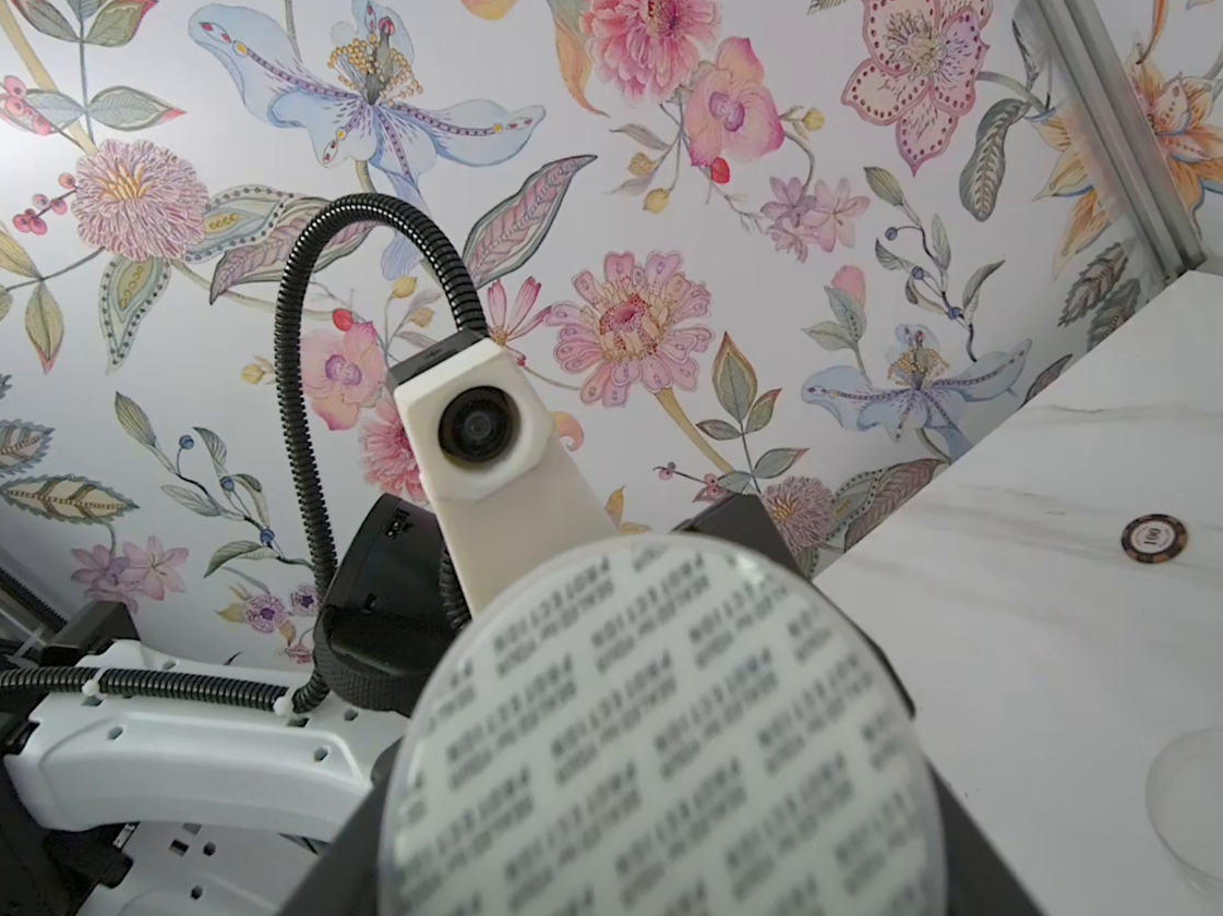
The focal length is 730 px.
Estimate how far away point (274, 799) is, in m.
0.289
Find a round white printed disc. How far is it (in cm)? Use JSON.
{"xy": [663, 846], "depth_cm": 6.7}
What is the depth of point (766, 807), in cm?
6.8
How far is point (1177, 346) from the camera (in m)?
0.632
